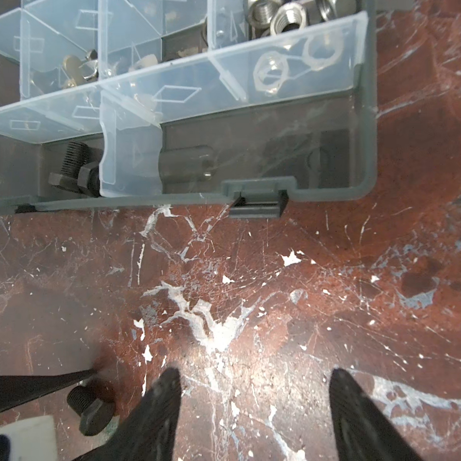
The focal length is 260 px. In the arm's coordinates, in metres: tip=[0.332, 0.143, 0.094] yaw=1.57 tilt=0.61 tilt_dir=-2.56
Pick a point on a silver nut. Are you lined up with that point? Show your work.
Silver nut: pixel (290, 18)
Spot straight below the gripper: (294, 316)
Error right in the picture ≈ 0.004 m
Error up in the picture ≈ 0.176 m
Picture right, in the arm's axes = (cos(yaw), sin(yaw)) = (cos(1.57), sin(1.57)) = (0.001, 1.000)
Picture up, in the arm's axes = (-sin(yaw), cos(yaw)) = (-1.000, 0.001)
Move = error right × picture right + error up × picture up = 0.004 × (0.001, 1.000) + 0.176 × (-1.000, 0.001) = (-0.176, 0.004) m
New position = tip + move = (0.332, 0.143) + (-0.176, 0.004) = (0.156, 0.147) m
Distance to move = √((-0.176)² + 0.004²) = 0.176 m
Lined up (within 0.02 m)? 0.176 ≥ 0.02, so no
